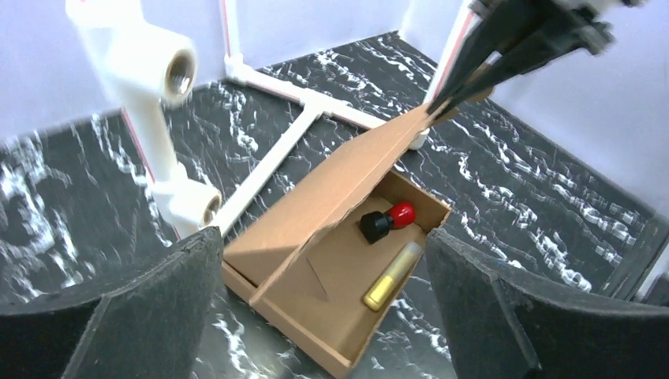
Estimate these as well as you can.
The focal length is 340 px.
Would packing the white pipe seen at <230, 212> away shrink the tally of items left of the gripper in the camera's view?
Yes.
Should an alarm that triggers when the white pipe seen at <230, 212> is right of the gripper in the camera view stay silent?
Yes.
